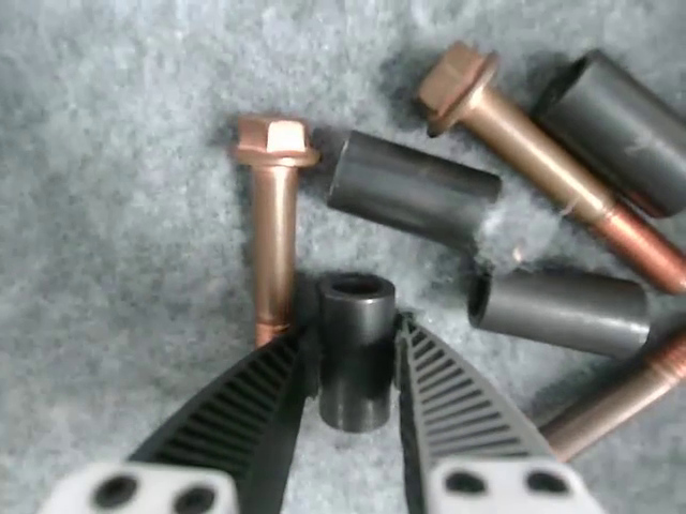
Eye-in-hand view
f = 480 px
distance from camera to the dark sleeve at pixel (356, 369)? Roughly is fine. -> Approximately 107 mm.
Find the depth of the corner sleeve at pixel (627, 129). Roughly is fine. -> Approximately 93 mm.
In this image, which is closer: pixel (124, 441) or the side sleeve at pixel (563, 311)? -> The side sleeve at pixel (563, 311).
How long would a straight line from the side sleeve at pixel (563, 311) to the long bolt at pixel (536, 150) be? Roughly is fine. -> Approximately 34 mm.
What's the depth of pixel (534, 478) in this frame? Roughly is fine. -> Approximately 75 mm.
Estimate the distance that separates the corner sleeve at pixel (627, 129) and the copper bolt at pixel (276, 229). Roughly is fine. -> Approximately 74 mm.
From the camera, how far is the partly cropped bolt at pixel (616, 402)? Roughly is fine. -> Approximately 114 mm.
